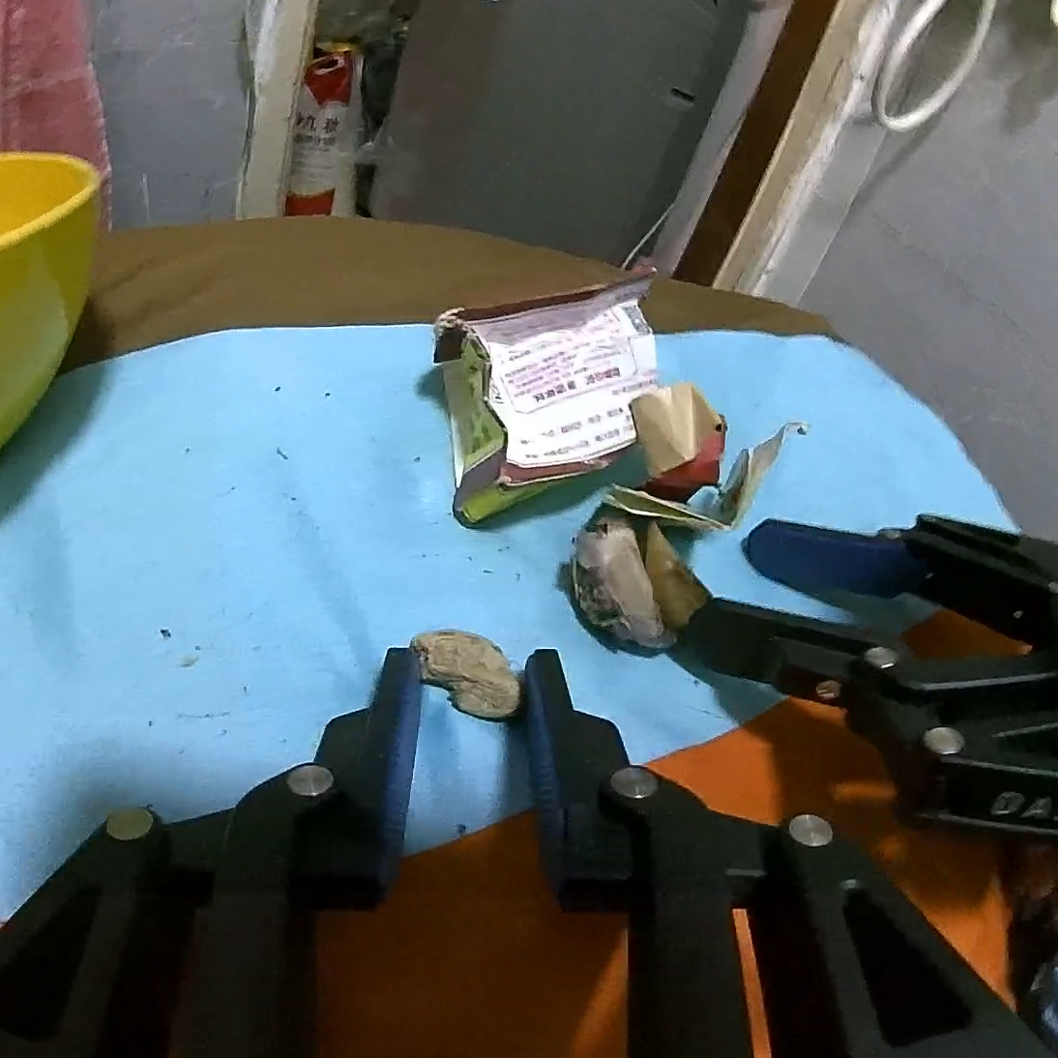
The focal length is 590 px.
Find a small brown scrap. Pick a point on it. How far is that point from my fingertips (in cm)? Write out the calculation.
Where the fingertips would meet: at (464, 671), depth ≈ 13.1 cm
Small brown scrap: at (468, 673), depth ≈ 11.7 cm
Ahead = object depth - fingertip depth = 11.7 - 13.1 = -1.4 cm
Right of the fingertips ≈ 0.1 cm
Down from the fingertips ≈ -0.3 cm
Total distance = sqrt(ahead^2 + right^2 + down^2) = sqrt((-1.4)^2 + 0.1^2 + (-0.3)^2) = 1.4 cm
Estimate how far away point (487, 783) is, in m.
0.105
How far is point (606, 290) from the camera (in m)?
0.158
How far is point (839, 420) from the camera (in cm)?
21.9
